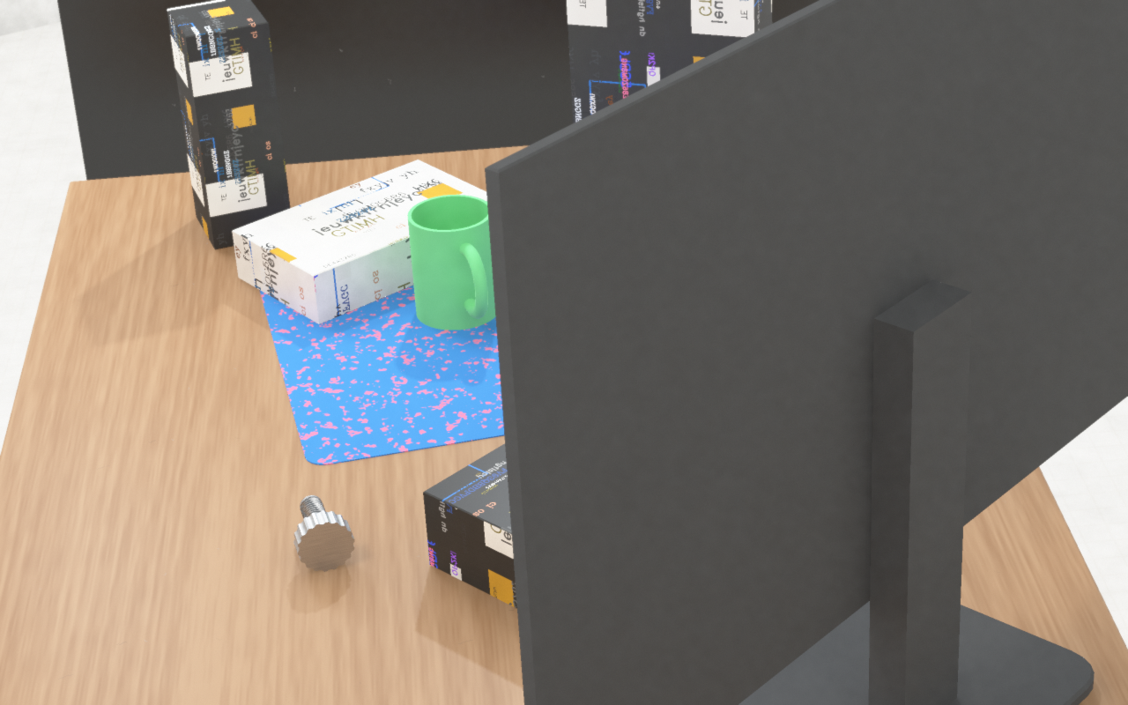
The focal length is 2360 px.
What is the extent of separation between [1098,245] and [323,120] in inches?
41.10

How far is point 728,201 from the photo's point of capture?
1112mm

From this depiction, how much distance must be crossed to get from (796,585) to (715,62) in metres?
0.326

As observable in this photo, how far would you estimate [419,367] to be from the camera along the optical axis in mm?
1795

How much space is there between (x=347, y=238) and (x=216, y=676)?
522 mm

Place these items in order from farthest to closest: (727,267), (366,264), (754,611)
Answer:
(366,264) > (754,611) > (727,267)

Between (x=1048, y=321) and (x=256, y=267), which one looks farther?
(x=256, y=267)

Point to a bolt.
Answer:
[322,537]

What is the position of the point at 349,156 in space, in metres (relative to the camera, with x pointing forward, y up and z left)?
(2.309, 0.192, 0.210)

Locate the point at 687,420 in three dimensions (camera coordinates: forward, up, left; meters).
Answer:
(1.140, -0.033, -0.060)

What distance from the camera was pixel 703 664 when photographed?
3.992 feet

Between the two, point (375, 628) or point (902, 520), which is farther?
point (375, 628)

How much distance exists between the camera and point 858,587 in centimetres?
131.8

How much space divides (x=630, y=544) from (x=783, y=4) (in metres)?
1.226

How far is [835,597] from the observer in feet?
4.269

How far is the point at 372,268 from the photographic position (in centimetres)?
187.8

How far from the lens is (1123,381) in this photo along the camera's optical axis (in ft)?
4.929

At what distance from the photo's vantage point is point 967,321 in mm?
1267
